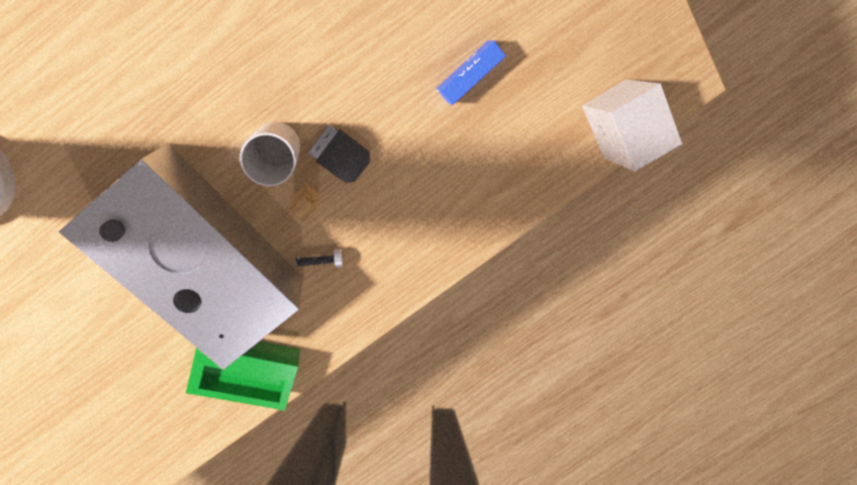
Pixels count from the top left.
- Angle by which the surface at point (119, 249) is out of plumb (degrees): 90°
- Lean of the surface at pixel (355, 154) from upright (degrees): 90°
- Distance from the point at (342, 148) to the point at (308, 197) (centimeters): 6 centimeters
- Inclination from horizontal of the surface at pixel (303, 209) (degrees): 0°
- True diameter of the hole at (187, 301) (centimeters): 2 centimeters
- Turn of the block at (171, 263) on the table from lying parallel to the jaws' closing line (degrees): 50°
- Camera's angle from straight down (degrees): 22°
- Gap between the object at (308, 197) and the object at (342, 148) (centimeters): 2 centimeters
